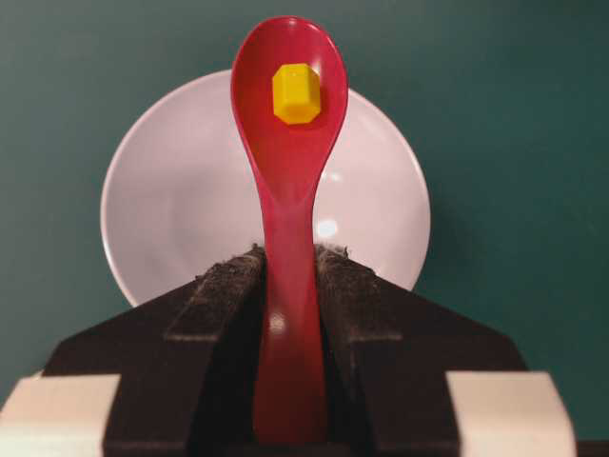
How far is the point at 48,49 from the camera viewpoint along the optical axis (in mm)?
382

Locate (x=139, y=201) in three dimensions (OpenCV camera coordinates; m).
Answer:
(-0.079, -0.018, 0.303)

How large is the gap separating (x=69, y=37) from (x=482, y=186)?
27.2cm

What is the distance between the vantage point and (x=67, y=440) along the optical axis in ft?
0.22

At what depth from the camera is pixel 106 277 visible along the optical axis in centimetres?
33.6

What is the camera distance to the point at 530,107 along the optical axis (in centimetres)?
40.0

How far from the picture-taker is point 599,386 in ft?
1.11

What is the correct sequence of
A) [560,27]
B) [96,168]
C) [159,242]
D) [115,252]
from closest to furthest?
[115,252] → [159,242] → [96,168] → [560,27]

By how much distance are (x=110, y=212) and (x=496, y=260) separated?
216 millimetres

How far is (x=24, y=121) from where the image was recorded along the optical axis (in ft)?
1.19

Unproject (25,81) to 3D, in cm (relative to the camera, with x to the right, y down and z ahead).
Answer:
(-16.6, -9.4, 37.3)

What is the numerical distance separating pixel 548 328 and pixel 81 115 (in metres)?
0.30

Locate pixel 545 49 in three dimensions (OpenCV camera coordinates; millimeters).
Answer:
(166, -127, 418)

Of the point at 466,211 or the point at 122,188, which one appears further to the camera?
the point at 466,211

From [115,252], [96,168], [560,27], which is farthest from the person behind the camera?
[560,27]

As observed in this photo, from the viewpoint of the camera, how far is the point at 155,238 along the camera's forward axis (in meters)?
0.31

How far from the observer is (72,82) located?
0.38 metres

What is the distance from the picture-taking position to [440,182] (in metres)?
0.38

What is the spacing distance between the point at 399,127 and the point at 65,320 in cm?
22.5

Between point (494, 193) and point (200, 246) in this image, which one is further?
point (494, 193)

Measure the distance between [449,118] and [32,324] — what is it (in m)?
0.27

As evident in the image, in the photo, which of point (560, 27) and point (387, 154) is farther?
point (560, 27)

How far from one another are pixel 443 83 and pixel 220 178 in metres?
0.17
